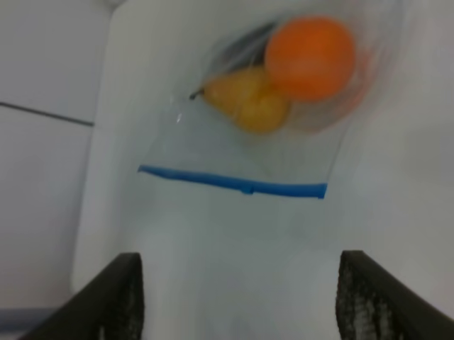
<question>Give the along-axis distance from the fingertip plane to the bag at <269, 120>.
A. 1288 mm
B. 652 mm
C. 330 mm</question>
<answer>C.</answer>
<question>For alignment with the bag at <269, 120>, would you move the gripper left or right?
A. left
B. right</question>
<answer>B.</answer>
